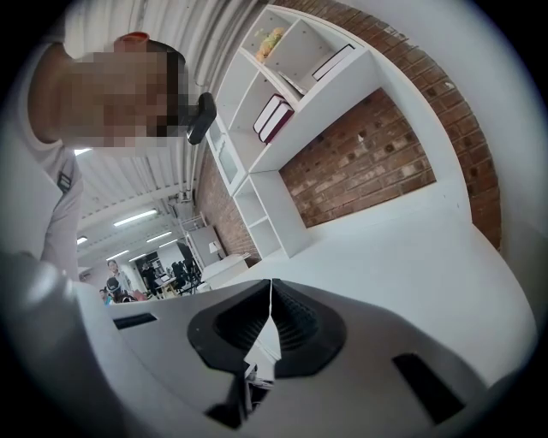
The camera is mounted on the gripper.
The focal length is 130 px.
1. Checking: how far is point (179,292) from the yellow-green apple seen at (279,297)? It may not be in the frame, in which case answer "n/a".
n/a
2. Find the brick wall and give the pixel. It may not be in the frame, in which case answer "n/a".
(359,162)
3. Given 3 meters, is point (193,156) nearer the camera than that?
Yep.
4. Measure how far point (315,249) and point (344,242) are from each other.
Approximately 0.15 meters.
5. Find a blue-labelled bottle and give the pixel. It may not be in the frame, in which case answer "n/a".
n/a
